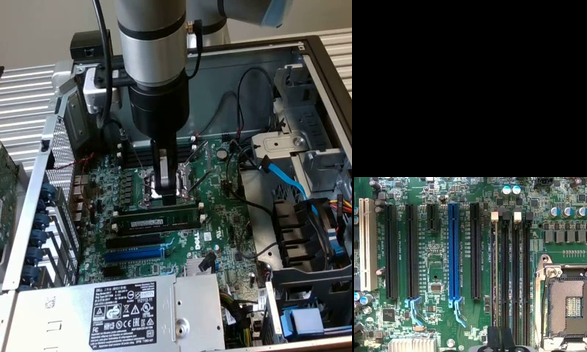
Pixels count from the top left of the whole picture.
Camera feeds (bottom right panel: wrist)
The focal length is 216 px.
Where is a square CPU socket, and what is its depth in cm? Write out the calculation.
Pixel: (575, 307)
Edges: (573, 277), (573, 336)
Span in pixels = 336 - 277 = 59 px
Real span ≈ 5.8 cm
Distance = focal length × real span / span in pixels = 216 × 5.8 / 59 = 21.2 cm
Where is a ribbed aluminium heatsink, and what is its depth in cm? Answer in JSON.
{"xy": [408, 351], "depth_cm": 20.6}
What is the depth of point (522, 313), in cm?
20.9
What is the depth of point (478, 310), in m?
0.211
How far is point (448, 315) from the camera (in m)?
0.212
